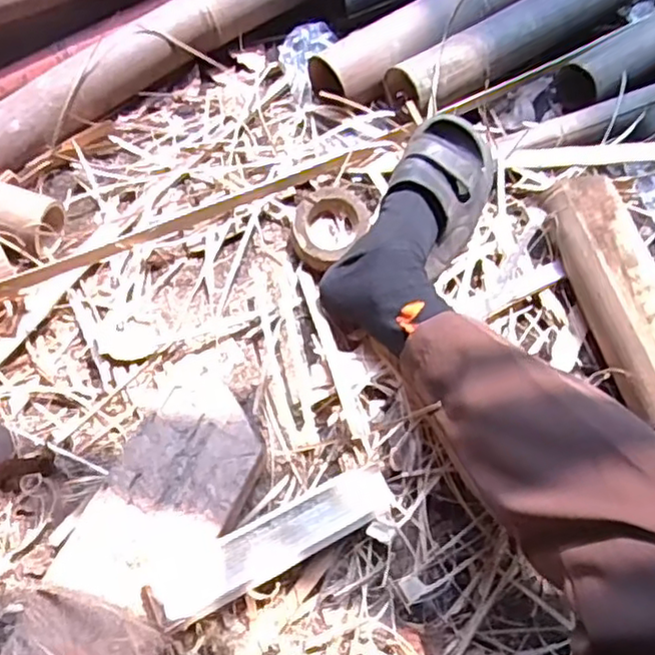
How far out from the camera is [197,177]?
808mm

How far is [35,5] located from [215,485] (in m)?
0.667

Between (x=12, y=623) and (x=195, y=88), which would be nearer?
(x=12, y=623)

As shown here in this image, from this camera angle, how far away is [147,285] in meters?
0.755

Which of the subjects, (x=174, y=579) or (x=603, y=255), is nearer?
(x=174, y=579)

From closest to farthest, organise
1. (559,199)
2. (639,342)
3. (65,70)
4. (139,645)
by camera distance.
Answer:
(139,645)
(639,342)
(559,199)
(65,70)

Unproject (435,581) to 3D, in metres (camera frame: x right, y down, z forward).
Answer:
(0.098, 0.231, 0.610)

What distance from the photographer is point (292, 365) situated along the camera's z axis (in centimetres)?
69.6

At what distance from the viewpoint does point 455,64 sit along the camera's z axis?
0.804 metres

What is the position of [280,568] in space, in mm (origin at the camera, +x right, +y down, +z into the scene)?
(-41, 210, 585)

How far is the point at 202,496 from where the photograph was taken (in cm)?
59.8

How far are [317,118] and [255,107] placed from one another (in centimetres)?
8.2

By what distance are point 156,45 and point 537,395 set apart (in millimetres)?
634

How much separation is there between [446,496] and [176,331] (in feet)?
1.083

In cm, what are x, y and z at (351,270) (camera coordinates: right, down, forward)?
(2.3, -5.6, 66.7)

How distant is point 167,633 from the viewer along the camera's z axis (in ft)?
1.766

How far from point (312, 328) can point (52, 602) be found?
1.137 ft

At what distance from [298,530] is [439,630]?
0.155 metres

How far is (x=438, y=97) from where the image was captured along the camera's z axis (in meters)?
0.800

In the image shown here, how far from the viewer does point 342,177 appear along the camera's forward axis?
81.1 centimetres

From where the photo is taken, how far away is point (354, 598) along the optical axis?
0.609 m

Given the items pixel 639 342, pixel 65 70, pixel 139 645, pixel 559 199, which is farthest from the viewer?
pixel 65 70
